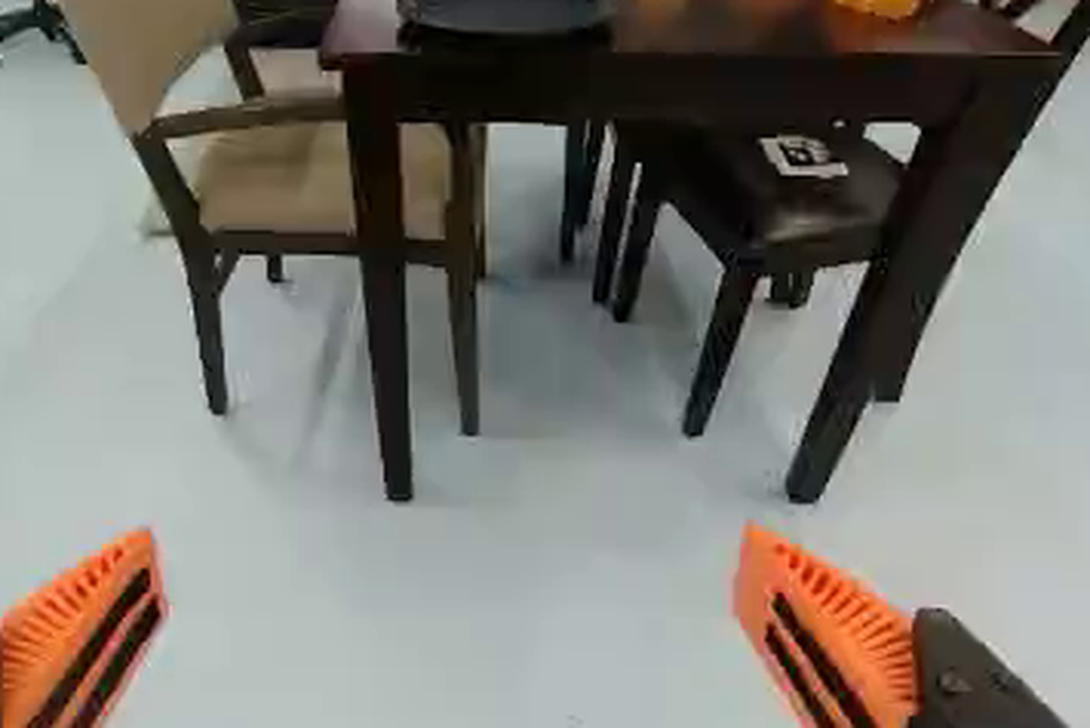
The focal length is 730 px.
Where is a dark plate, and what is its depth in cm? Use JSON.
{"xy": [486, 4], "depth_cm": 82.6}
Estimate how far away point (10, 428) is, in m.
1.297
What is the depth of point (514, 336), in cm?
148.9
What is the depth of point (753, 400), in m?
1.335
